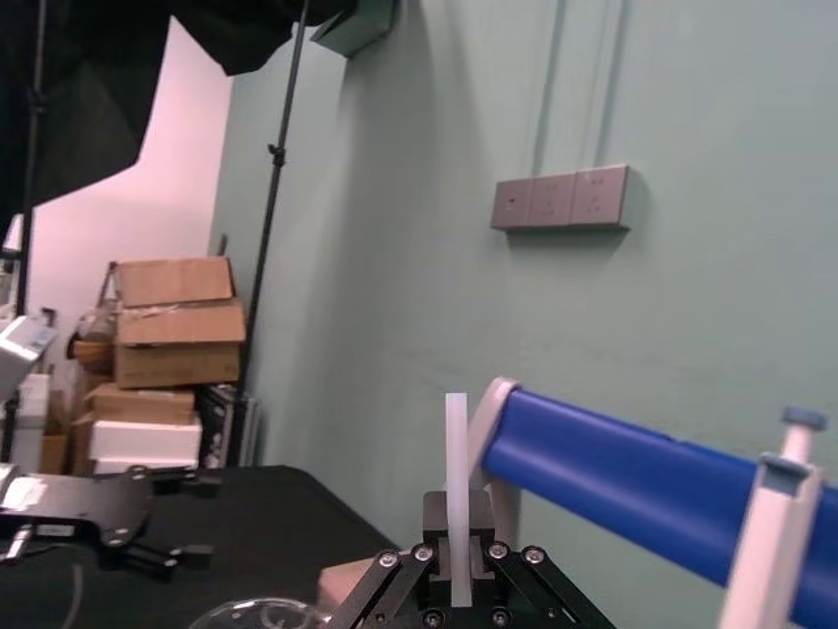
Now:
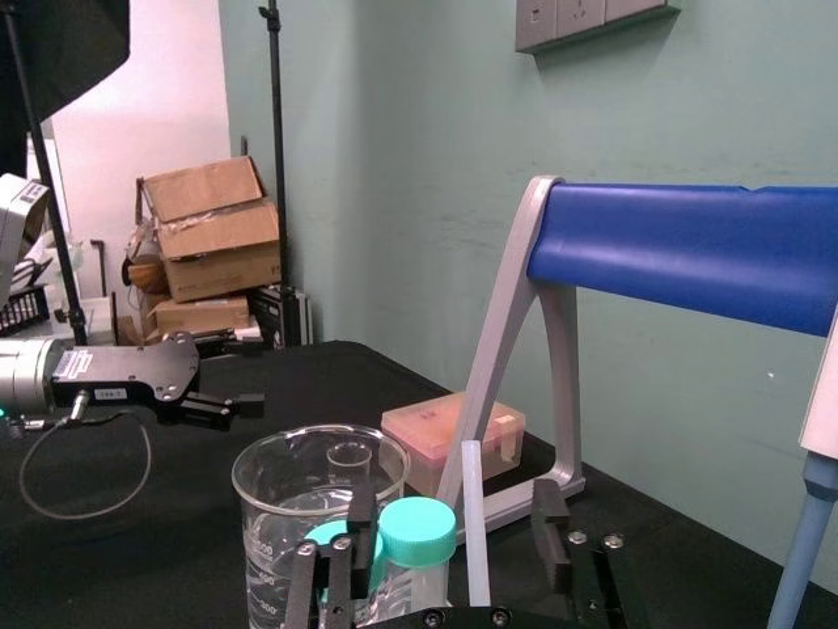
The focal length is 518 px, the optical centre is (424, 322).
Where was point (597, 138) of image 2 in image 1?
[554, 315]
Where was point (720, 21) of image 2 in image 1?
[661, 245]
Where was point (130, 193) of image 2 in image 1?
[98, 271]
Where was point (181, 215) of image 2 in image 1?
[146, 303]
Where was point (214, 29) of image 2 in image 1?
[218, 136]
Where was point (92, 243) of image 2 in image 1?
[43, 310]
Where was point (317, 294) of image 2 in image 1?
[267, 401]
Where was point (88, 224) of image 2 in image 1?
[45, 291]
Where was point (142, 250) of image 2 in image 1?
[95, 328]
